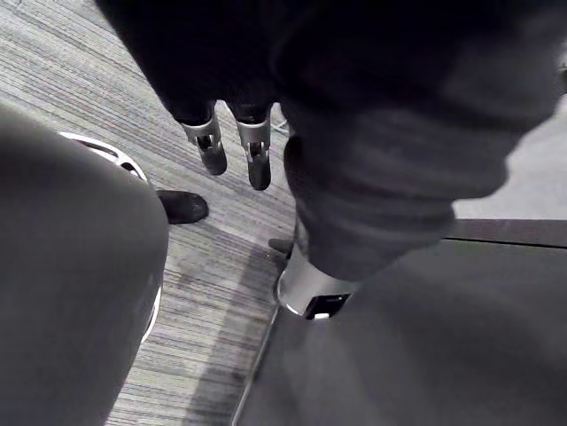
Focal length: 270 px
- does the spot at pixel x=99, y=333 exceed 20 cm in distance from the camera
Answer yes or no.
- No.
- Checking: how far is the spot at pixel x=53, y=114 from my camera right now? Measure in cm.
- The spot at pixel x=53, y=114 sits about 48.5 cm away.
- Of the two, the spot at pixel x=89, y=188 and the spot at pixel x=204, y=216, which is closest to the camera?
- The spot at pixel x=89, y=188 is nearer the lens.
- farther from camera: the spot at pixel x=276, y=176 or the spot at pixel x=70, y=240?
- The spot at pixel x=276, y=176, I'd say.
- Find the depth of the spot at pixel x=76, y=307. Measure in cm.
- The depth is 12.1 cm.
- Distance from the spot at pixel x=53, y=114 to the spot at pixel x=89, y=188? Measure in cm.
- 52.0 cm
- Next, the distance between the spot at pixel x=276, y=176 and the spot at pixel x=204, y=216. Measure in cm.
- Close to 19.1 cm.
